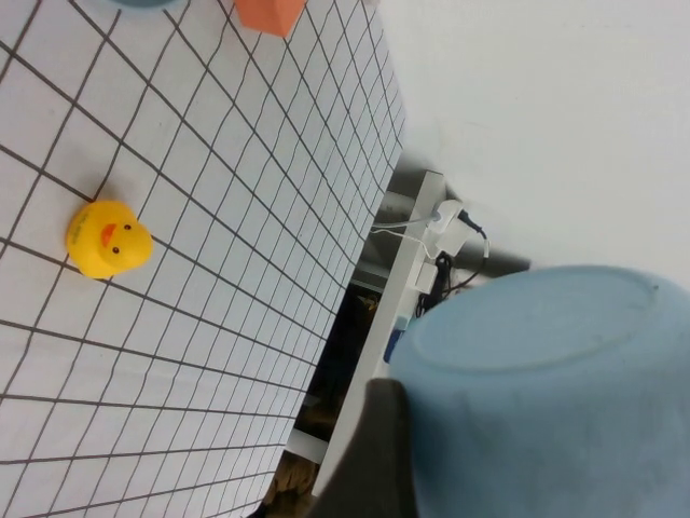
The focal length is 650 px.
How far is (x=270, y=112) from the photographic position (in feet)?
1.885

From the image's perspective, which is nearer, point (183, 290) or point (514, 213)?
point (183, 290)

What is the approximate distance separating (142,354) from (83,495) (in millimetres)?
110

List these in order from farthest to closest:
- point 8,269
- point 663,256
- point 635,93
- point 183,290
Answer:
point 663,256 → point 635,93 → point 183,290 → point 8,269

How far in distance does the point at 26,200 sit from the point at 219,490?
46.3 cm

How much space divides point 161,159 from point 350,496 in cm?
40.8

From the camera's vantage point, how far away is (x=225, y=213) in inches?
21.82

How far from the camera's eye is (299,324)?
2.661ft

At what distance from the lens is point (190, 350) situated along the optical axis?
57.1cm

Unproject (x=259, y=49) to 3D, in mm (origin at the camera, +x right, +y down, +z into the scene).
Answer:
(-71, -174, 528)

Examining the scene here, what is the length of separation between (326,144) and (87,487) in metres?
0.407

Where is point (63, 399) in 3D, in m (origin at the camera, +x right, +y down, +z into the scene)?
(-0.186, 0.088, 0.431)

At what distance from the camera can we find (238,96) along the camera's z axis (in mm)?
521

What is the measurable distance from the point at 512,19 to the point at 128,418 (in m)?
0.523

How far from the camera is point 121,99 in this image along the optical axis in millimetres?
404

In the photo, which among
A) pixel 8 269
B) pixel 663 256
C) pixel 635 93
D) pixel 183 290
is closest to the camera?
pixel 8 269

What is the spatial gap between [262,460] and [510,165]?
0.541 m

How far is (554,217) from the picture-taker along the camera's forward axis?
107.1cm

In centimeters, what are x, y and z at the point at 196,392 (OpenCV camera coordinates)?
(-14.0, 11.7, 60.6)

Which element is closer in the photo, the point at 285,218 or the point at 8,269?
the point at 8,269

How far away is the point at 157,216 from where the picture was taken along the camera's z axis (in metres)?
0.465

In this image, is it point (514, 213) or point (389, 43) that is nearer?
point (389, 43)

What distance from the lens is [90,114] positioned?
38.5 centimetres
